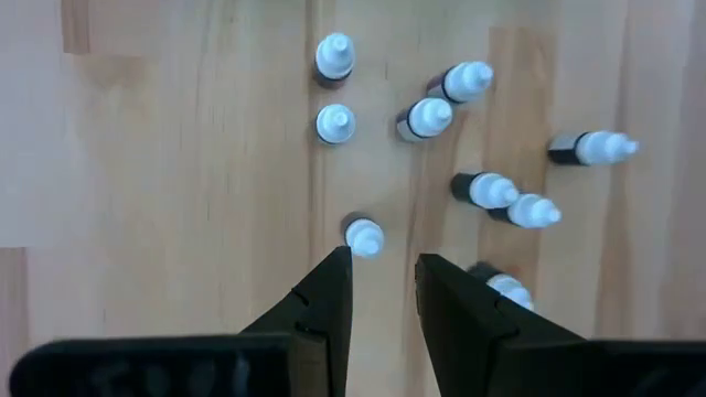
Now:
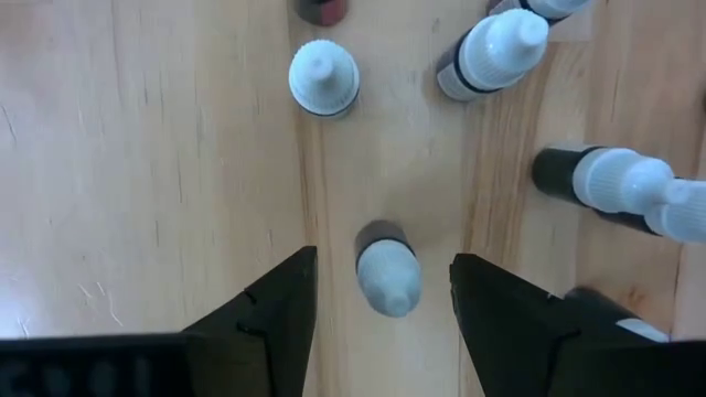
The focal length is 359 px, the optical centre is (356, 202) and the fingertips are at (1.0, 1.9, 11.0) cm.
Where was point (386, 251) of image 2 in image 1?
[363, 226]
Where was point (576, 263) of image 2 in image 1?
[478, 245]
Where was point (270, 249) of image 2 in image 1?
[286, 225]
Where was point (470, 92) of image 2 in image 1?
[415, 137]
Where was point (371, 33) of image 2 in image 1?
[359, 96]
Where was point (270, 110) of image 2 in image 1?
[292, 138]
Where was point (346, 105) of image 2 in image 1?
[347, 138]
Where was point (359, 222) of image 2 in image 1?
[345, 211]
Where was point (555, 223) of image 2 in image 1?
[464, 217]
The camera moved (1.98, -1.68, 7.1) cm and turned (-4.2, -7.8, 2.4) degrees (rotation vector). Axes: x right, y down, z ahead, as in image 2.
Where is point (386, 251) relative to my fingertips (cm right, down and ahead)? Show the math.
Same point in image 1: (363, 226)
Lens distortion: small
Without the rotation = (363, 226) rotated by (4.2, 7.8, -2.4) degrees = (413, 198)
Disparity in y = 198 - 251 = -53 px
Pixels from centre = 198 - 202 = -4 px
Depth = (focal length × move down - pixels from centre × move ahead) / disparity = (359 × (-1.68) - (-4) × 7.1) / (-53) = (-603.12 - (-28.4)) / (-53) = -574.72 / (-53) = 10.8 cm
Right of the camera = (x - centre x) × depth / focal length = (386 - 356) × 10.8 / 359 = 0.9 cm
Down from the camera = (y - centre y) × depth / focal length = (251 - 202) × 10.8 / 359 = 1.5 cm
Offset = (right, down, depth) - fingertips = (0.9, 1.5, 10.8) - (1.0, 1.9, 11.0) = (-0.1, -0.4, -0.2) cm
Is that point where the fingertips would close? yes
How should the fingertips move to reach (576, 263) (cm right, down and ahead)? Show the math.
Same point in image 1: (478, 245)
Lens distortion: small
Without the rotation = (478, 245) rotated by (4.2, 7.8, -2.4) degrees = (536, 214)
Disparity in y = 214 - 263 = -49 px
Pixels from centre = 214 - 202 = 12 px
Depth = (focal length × move down - pixels from centre × move ahead) / disparity = (359 × (-1.68) - 12 × 7.1) / (-49) = (-603.12 - 85.2) / (-49) = -688.32 / (-49) = 14.0 cm
Right of the camera = (x - centre x) × depth / focal length = (576 - 356) × 14.0 / 359 = 8.6 cm
Down from the camera = (y - centre y) × depth / focal length = (263 - 202) × 14.0 / 359 = 2.4 cm
Offset = (right, down, depth) - fingertips = (8.6, 2.4, 14.0) - (1.0, 1.9, 11.0) = (7.6, 0.5, 3.0) cm
Is that point where the fingertips would close? no
